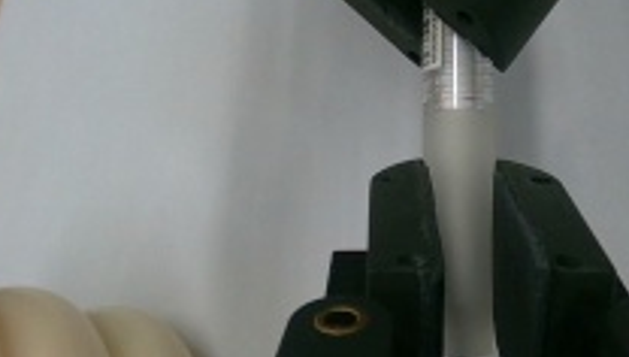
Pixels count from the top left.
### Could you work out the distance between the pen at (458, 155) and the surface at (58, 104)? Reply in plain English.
Just about 31.6 centimeters.

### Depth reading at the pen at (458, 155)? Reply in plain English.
Close to 8.9 centimeters.

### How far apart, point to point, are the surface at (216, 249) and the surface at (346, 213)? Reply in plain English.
About 6.0 centimeters.

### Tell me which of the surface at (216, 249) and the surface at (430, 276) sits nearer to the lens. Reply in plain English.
The surface at (430, 276) is nearer.

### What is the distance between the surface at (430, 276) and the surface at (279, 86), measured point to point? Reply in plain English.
Roughly 17.9 centimeters in a straight line.

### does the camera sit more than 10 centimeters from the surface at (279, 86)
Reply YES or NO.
YES

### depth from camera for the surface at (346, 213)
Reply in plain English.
Around 20.5 centimeters.

